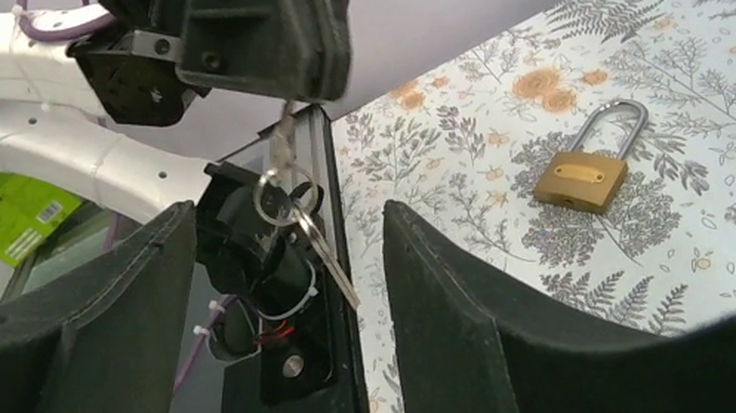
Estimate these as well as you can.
| TCP approach offset of the brass padlock | 18.0 cm |
| the brass padlock left or right of hand | right |
